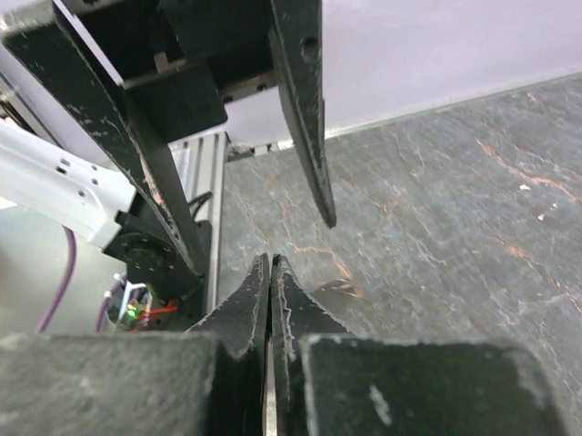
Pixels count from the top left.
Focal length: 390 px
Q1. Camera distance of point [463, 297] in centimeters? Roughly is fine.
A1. 40 cm

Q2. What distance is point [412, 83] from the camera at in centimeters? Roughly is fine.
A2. 65 cm

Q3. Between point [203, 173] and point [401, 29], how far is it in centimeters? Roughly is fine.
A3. 37 cm

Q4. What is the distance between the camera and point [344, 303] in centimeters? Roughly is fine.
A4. 42 cm

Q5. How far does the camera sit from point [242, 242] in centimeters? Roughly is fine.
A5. 52 cm

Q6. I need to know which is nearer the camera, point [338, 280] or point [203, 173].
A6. point [338, 280]

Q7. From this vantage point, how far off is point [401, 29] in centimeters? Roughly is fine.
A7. 59 cm

